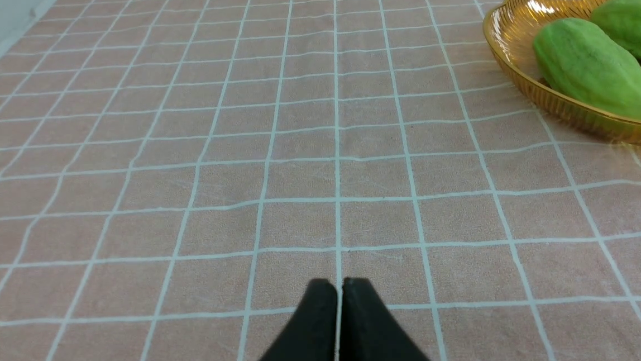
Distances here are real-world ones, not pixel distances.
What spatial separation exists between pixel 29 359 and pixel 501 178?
286 mm

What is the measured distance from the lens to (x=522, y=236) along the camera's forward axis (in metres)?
0.286

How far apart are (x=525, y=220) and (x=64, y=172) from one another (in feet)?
1.024

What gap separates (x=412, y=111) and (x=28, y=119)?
31.4 cm

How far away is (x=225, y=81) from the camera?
0.446 metres

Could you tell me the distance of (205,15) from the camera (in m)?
0.553

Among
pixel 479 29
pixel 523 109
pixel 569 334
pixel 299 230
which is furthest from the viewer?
pixel 479 29

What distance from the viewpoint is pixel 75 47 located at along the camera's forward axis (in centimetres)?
51.9

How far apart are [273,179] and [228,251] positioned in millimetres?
66

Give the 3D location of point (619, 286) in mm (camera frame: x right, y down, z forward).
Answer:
(153, 54, 257)

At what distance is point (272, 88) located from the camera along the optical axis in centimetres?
43.0

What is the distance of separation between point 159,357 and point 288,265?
8.1cm

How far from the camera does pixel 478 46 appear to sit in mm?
452

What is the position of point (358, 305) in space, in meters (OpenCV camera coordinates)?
(0.008, 0.025, 0.099)

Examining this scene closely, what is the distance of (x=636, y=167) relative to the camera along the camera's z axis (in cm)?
31.9

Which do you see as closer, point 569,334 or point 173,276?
point 569,334

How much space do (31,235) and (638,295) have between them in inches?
13.76

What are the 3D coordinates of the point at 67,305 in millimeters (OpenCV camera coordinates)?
(-138, 68, 278)

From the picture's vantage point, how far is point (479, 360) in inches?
9.25

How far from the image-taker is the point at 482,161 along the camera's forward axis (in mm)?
337

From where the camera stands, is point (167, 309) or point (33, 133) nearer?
point (167, 309)

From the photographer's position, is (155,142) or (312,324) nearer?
(312,324)

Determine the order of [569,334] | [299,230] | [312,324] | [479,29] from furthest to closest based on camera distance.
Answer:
[479,29]
[299,230]
[569,334]
[312,324]
